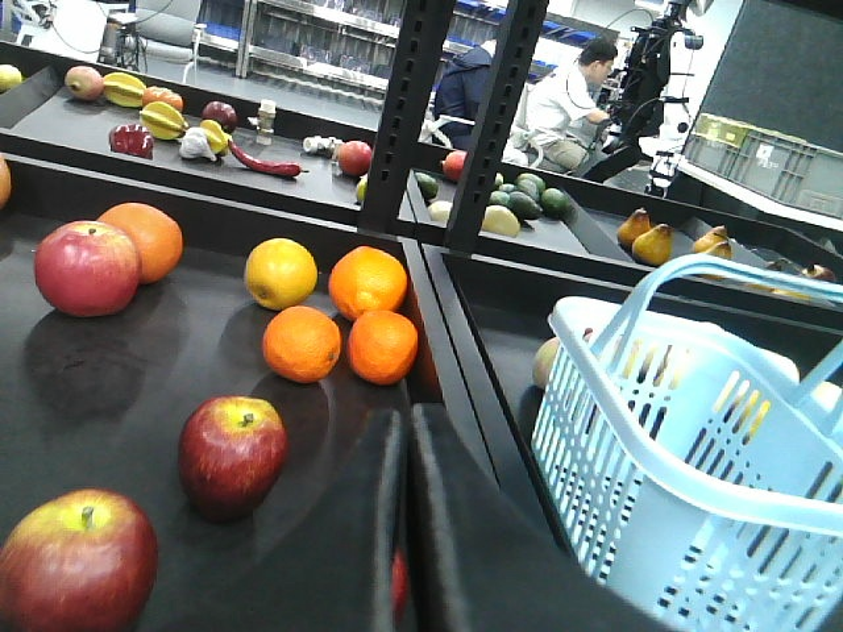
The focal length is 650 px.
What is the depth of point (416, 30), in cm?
82.3
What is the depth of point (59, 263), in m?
0.61
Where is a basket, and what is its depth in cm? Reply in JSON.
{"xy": [718, 545], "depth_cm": 39.9}
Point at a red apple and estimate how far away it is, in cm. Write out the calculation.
Pixel: (86, 260)
Opposite edges: (87, 221), (87, 316)
Size in the image = 316 − 221 = 95 px
True size ≈ 9.4 cm
Distance = focal length × true size ÷ size in the image = 650 × 9.4 ÷ 95 = 64.3 cm
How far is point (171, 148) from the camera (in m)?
1.29
